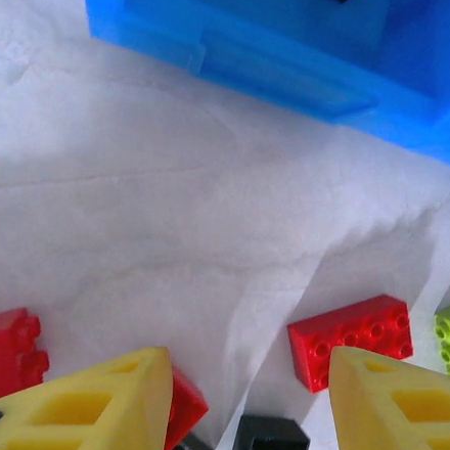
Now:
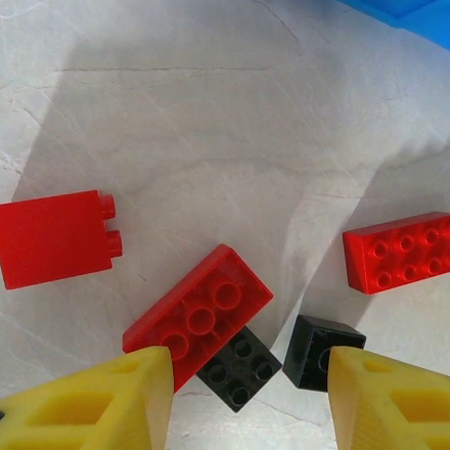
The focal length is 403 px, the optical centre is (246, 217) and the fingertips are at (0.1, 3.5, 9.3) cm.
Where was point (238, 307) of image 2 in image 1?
[173, 421]
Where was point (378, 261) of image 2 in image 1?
[320, 361]
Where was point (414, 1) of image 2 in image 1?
[344, 106]
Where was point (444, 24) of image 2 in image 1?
[377, 125]
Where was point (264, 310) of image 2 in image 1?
[201, 421]
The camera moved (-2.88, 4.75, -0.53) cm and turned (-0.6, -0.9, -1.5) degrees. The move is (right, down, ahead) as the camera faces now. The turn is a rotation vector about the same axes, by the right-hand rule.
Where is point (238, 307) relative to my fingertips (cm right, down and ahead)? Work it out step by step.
In image 1: (173, 421)
Lens distortion: small
Corrected for the turn = (173, 421) rotated by (0.6, 0.9, 1.5) degrees = (175, 413)
Disparity in y = 413 − 307 = 106 px
Pixels from centre = 413 − 217 = 196 px
Depth = (focal length × move down − pixels from centre × move ahead) / disparity = (403 × 4.75 − 196 × (-0.53)) / 106 = (1914.25 − (-103.88)) / 106 = 2018.13 / 106 = 19.0 cm
Right of the camera = (x − centre x) × depth / focal length = (238 − 246) × 19.0 / 403 = -0.4 cm
Down from the camera = (y − centre y) × depth / focal length = (307 − 217) × 19.0 / 403 = 4.2 cm
Offset = (right, down, depth) − fingertips = (-0.4, 4.2, 19.0) − (0.1, 3.5, 9.3) = (-0.5, 0.7, 9.7) cm
Between the fingers? no
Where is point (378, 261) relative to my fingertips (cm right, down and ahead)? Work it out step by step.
In image 1: (320, 361)
Lens distortion: small
Corrected for the turn = (320, 361) rotated by (0.6, 0.9, 1.5) degrees = (323, 359)
Disparity in y = 359 − 261 = 98 px
Pixels from centre = 359 − 217 = 142 px
Depth = (focal length × move down − pixels from centre × move ahead) / disparity = (403 × 4.75 − 142 × (-0.53)) / 98 = (1914.25 − (-75.26)) / 98 = 1989.51 / 98 = 20.3 cm
Right of the camera = (x − centre x) × depth / focal length = (378 − 246) × 20.3 / 403 = 6.6 cm
Down from the camera = (y − centre y) × depth / focal length = (261 − 217) × 20.3 / 403 = 2.2 cm
Offset = (right, down, depth) − fingertips = (6.6, 2.2, 20.3) − (0.1, 3.5, 9.3) = (6.5, -1.3, 11.0) cm
Between the fingers? no
